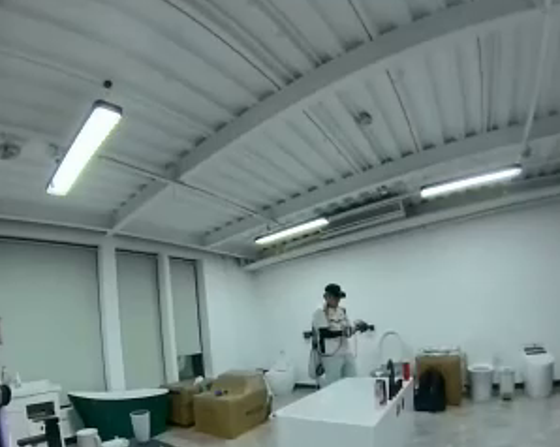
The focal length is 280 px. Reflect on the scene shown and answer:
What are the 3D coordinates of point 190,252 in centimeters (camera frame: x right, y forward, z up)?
(-152.6, 479.4, -46.0)

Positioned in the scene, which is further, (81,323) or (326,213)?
(326,213)

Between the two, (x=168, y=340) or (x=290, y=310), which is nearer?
(x=168, y=340)

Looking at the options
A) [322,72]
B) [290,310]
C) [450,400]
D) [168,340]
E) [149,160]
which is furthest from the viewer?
[290,310]

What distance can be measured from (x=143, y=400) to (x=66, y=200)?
256.1 centimetres

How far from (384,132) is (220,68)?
1732 mm

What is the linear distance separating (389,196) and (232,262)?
3061 millimetres

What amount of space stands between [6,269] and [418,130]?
15.454 feet

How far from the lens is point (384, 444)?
1489 mm

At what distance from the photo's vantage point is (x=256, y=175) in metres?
3.408

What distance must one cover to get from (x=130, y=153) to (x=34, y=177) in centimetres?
104.3

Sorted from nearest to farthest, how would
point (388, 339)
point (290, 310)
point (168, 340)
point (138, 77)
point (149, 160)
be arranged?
point (138, 77), point (149, 160), point (168, 340), point (388, 339), point (290, 310)

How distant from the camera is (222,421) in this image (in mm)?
2524

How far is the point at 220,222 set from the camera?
450.4 centimetres

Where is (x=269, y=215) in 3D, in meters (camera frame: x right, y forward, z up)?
(-0.143, 4.228, 0.124)

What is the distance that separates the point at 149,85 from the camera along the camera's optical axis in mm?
1900

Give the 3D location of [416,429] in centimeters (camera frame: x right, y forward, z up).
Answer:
(156.8, 243.7, -197.3)

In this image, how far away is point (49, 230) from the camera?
9.436ft

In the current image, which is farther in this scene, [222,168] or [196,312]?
[196,312]

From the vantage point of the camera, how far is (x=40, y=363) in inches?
87.22

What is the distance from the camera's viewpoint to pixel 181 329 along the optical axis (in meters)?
4.229

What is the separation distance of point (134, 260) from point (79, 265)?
881mm

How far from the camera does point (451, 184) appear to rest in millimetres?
3293
